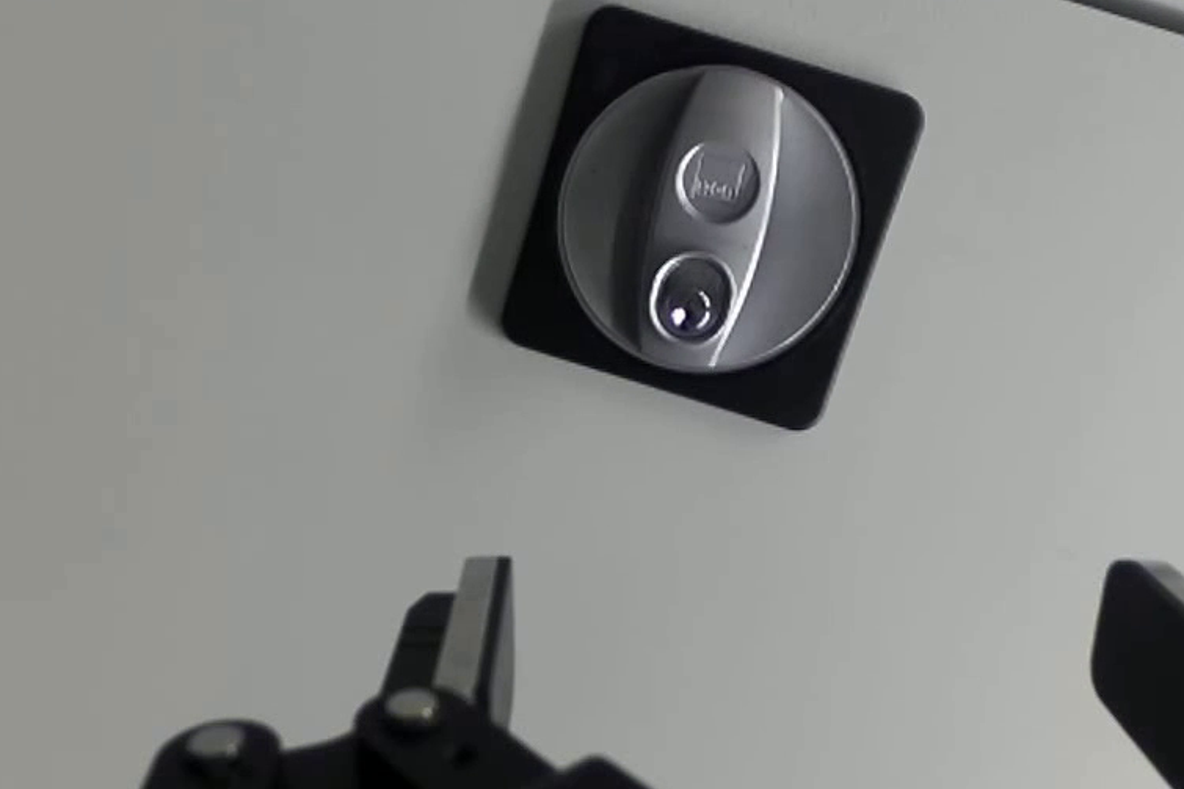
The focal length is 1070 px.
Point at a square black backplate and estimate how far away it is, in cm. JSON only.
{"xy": [635, 44], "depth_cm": 26.4}
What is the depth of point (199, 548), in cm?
29.4
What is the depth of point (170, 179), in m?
0.278
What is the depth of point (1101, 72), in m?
0.265
